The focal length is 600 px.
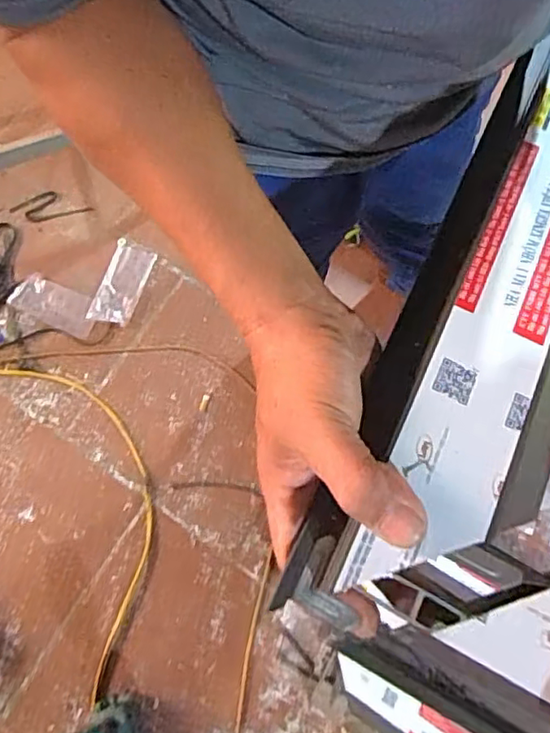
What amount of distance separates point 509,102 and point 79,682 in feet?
3.578

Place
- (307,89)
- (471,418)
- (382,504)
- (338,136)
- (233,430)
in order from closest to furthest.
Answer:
(382,504) < (471,418) < (307,89) < (338,136) < (233,430)

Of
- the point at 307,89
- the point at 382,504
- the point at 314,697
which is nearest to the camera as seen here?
the point at 382,504

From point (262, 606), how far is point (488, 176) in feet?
3.021

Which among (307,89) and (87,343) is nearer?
(307,89)

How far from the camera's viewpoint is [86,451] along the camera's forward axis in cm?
117.3

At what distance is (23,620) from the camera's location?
43.53 inches

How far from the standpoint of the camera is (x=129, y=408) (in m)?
1.195

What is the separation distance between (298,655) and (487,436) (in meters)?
0.908

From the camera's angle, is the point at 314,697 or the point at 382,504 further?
the point at 314,697

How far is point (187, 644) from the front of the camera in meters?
1.100

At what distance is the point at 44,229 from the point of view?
51.43 inches

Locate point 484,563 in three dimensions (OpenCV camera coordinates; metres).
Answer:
(0.092, 0.084, 0.288)

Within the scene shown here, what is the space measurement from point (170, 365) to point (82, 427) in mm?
203

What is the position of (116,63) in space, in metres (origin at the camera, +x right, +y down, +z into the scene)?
(-0.085, -0.163, 0.297)

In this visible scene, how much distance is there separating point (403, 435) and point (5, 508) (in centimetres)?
105.0

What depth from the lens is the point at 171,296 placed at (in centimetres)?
125.1

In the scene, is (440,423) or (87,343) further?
(87,343)

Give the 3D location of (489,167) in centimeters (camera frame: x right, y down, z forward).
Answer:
(14.1, -13.2, 38.3)

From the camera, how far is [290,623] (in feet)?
3.616

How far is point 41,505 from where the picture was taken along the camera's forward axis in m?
1.152

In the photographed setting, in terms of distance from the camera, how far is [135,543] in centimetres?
113.6
